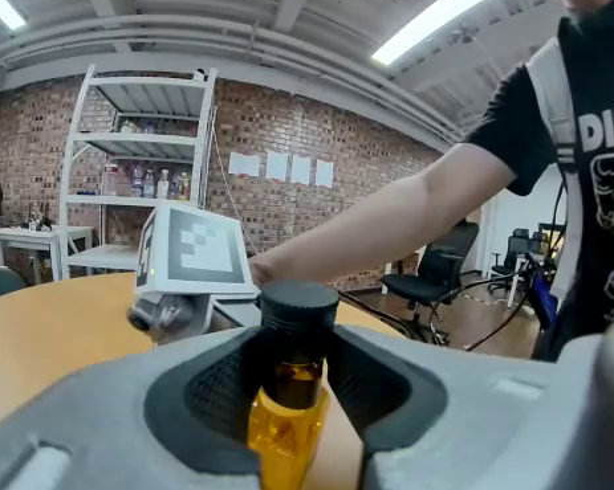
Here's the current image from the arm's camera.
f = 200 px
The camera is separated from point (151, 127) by 120.5 centimetres.
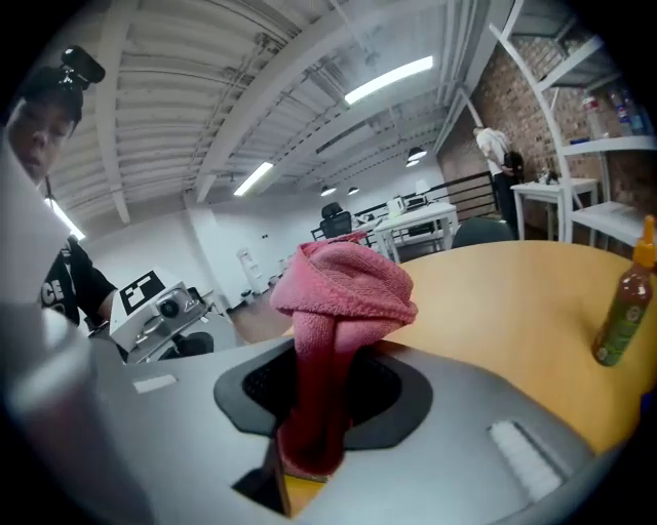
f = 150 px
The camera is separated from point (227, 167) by 281.1 centimetres.
